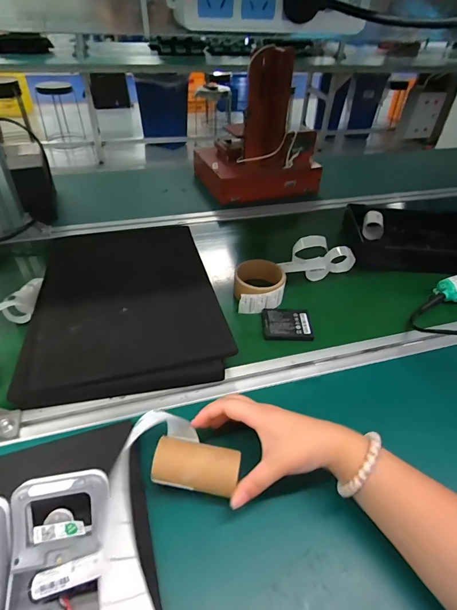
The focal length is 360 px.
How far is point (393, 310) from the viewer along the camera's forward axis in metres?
0.63

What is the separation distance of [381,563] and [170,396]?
0.27 meters

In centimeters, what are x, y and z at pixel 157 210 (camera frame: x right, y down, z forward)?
(-18.2, -24.3, 91.4)

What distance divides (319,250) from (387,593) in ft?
1.57

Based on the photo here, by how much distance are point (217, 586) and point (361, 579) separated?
0.421ft

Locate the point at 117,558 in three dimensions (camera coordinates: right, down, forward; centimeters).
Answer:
(-8.8, 20.1, 28.2)

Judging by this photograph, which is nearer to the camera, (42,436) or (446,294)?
(42,436)

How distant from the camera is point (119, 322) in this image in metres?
0.49

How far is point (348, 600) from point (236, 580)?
0.10 metres

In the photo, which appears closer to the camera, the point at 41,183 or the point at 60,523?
the point at 60,523

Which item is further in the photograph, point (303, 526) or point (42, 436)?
point (42, 436)

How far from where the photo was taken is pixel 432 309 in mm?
629

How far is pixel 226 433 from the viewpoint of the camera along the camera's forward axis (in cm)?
41.3

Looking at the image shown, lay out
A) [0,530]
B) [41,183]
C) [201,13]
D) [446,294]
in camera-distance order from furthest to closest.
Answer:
[41,183], [446,294], [201,13], [0,530]

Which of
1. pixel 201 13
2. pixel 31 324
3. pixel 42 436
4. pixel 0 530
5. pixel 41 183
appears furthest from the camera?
pixel 41 183

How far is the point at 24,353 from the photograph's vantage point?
45.2 centimetres

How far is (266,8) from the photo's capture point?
343mm

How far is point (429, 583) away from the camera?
0.992ft

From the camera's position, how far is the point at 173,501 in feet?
1.18

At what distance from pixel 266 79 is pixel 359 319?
0.54 m

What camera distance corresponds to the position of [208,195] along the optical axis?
2.975 feet

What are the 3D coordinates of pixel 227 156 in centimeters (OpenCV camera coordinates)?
(-0.4, -37.3, 89.7)

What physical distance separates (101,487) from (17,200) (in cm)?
58.4
